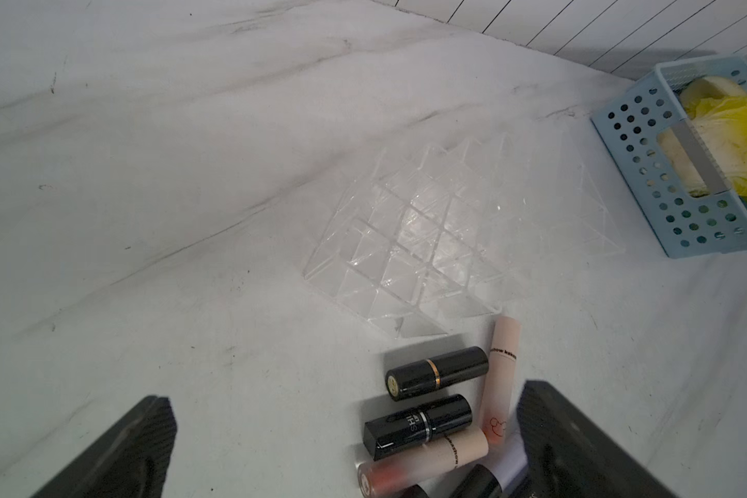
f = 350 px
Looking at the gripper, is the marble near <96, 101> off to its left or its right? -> Left
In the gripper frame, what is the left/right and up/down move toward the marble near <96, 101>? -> Left: 15.4 centimetres; up: 4.3 centimetres
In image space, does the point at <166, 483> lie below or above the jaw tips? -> Below
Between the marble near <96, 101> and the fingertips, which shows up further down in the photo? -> The fingertips
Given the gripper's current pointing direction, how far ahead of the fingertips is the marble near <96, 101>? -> Approx. 17.7 centimetres
